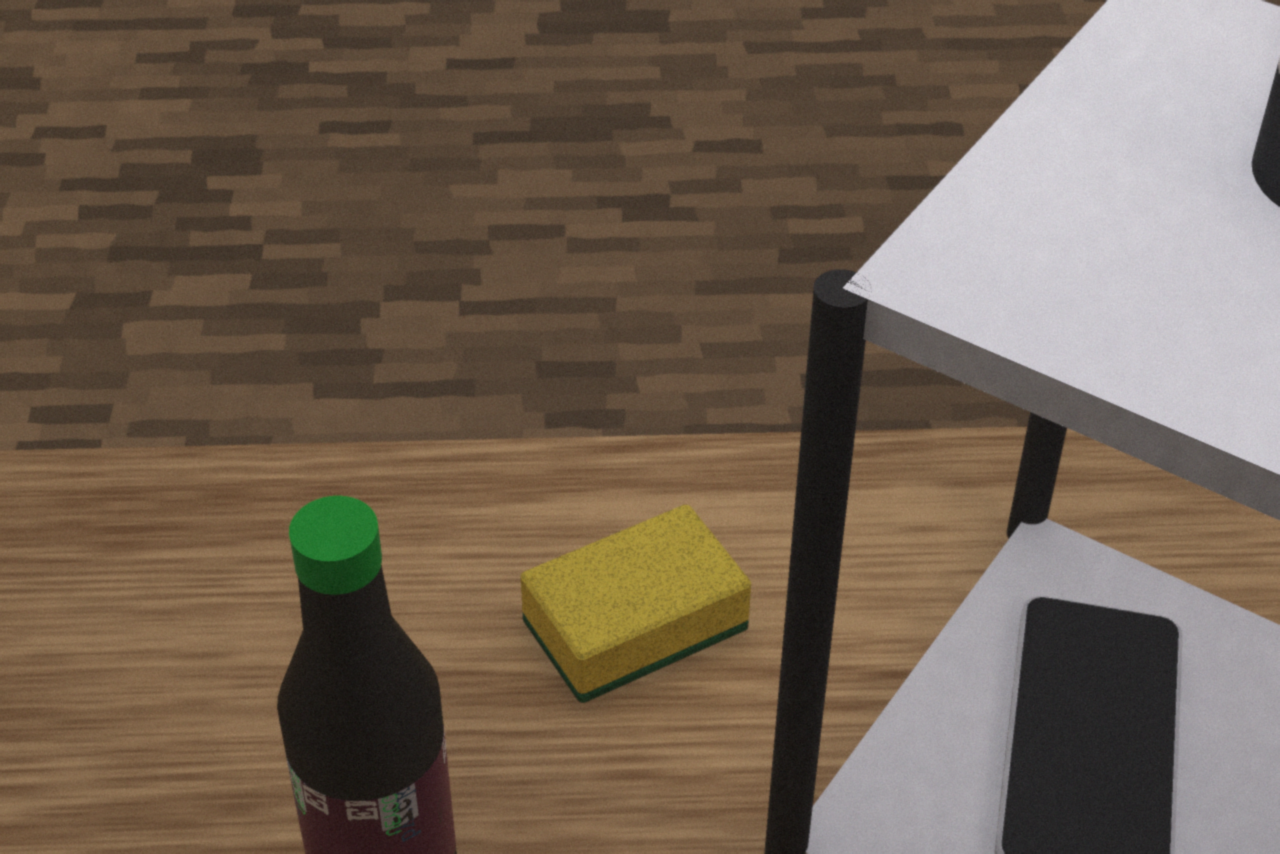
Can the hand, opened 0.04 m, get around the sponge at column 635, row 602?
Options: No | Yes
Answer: No
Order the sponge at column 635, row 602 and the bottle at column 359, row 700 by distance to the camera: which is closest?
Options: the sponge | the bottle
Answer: the bottle
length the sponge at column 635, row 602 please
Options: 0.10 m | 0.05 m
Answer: 0.10 m
